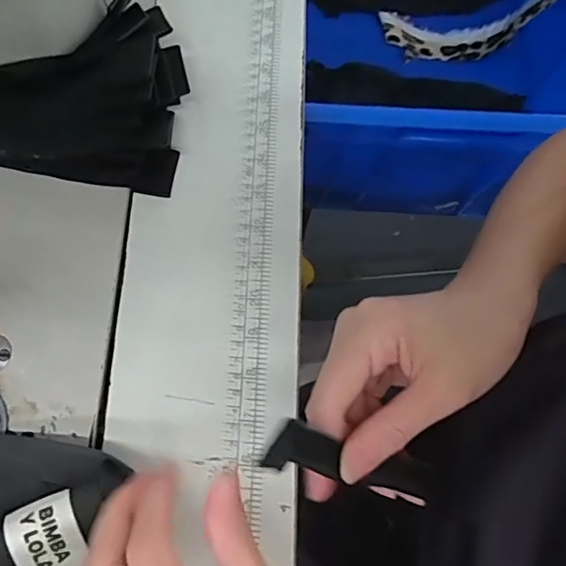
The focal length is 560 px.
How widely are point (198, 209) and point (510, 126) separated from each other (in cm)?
27.1

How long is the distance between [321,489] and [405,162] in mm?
366

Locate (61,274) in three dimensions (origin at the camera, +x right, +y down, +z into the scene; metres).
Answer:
(-0.143, -0.005, 0.345)

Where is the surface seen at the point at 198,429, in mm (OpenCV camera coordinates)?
(-50, 86, 321)

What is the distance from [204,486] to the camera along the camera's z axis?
31.0cm

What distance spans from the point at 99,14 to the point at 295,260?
216 mm

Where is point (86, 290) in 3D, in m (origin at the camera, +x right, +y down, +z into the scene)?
(-0.125, 0.005, 0.342)

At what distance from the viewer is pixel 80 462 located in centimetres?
29.4

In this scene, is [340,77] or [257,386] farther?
[340,77]

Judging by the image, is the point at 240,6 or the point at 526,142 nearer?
the point at 240,6

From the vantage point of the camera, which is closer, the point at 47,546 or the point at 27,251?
the point at 47,546

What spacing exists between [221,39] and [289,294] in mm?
202

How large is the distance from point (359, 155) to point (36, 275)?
303mm

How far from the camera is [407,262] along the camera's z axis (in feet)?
3.421

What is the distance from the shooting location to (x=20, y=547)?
0.266 metres

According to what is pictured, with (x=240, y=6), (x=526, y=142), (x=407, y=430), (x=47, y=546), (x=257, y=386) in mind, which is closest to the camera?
(x=407, y=430)

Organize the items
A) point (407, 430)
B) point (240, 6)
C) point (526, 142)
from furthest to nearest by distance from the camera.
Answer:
1. point (526, 142)
2. point (240, 6)
3. point (407, 430)

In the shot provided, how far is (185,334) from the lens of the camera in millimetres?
337

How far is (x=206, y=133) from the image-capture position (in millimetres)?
384

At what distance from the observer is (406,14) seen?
0.749 meters

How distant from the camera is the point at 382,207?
2.122 ft

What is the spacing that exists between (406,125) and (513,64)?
0.882 ft

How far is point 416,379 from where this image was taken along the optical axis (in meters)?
0.249
